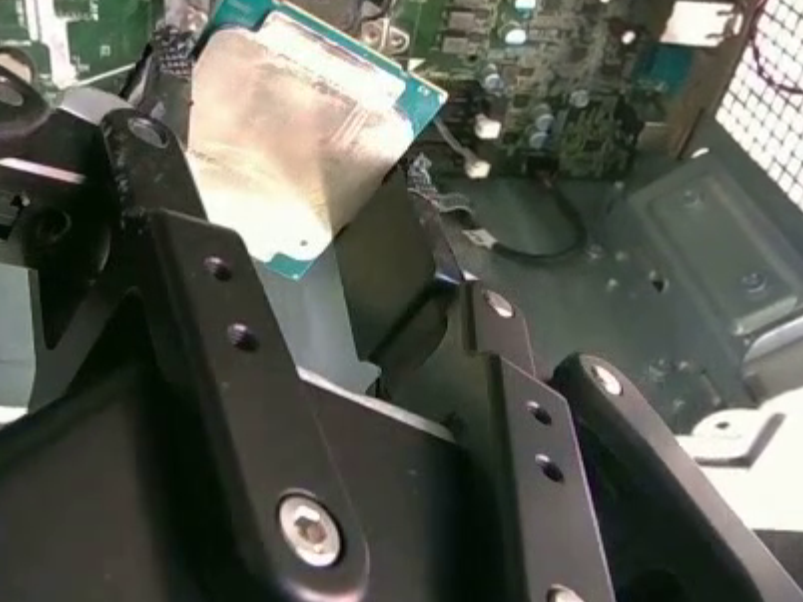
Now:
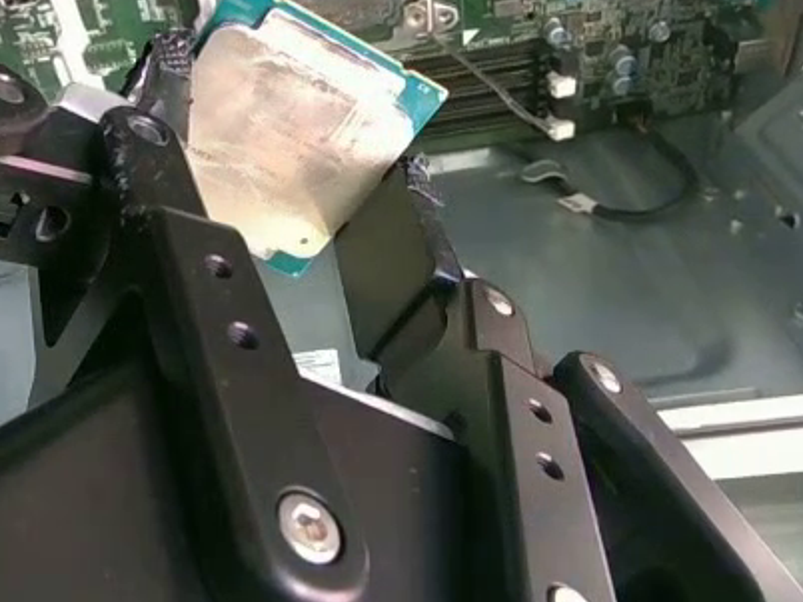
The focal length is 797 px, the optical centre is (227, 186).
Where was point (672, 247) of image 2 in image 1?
[555, 291]
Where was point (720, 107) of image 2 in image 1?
[615, 177]
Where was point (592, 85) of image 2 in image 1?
[512, 133]
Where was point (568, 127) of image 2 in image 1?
[484, 167]
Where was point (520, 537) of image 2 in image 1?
on the gripper
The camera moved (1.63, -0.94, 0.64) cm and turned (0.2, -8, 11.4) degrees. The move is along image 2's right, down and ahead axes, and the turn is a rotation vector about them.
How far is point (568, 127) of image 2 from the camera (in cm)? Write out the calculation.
Same point in image 1: (484, 167)
Lens distortion: small
Corrected for the turn = (484, 167) rotated by (-0.2, 8, -11.4) degrees = (603, 104)
Disparity in x = 603 - 568 = 35 px
Pixels from centre = 603 - 227 = 376 px
Depth = (focal length * move right - pixels from centre * move ahead) / disparity = (797 * 1.63 - 376 * 0.64) / 35 = (1299.11 - 240.64) / 35 = 1058.47 / 35 = 30.2 cm
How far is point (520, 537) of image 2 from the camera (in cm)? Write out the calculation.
Same point in image 1: it moves with the camera, so can't triangulate
Depth ≈ 7.3 cm
